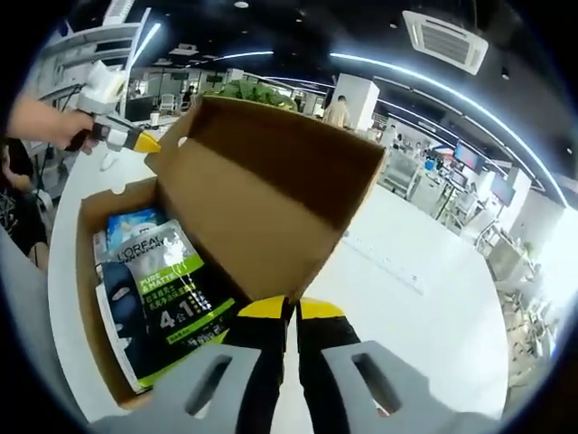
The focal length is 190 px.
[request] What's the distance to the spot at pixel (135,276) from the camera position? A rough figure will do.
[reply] Maybe 0.14 m.
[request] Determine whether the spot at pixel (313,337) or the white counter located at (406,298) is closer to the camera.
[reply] The spot at pixel (313,337) is closer to the camera.
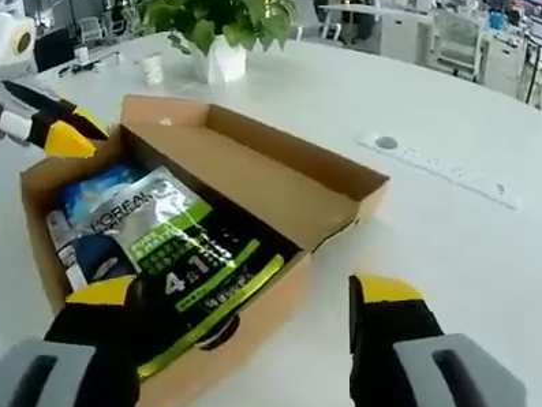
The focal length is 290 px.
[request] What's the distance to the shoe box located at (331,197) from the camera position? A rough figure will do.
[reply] Maybe 0.31 m.
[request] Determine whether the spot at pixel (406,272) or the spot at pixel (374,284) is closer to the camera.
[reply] The spot at pixel (374,284) is closer to the camera.
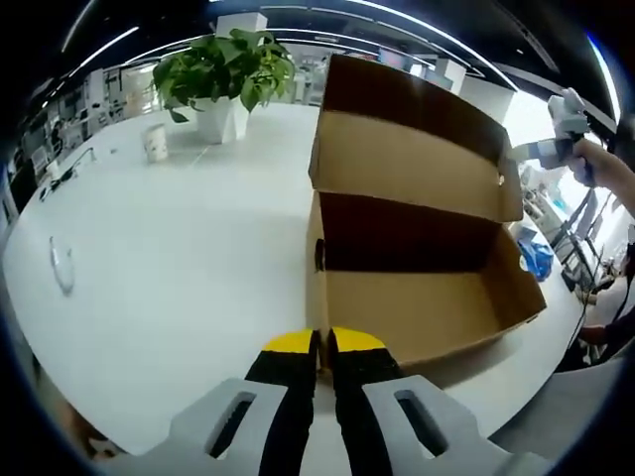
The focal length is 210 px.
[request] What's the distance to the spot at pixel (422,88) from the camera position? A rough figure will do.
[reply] Maybe 0.19 m.
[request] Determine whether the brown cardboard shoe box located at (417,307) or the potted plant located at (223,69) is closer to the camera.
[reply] The brown cardboard shoe box is closer to the camera.
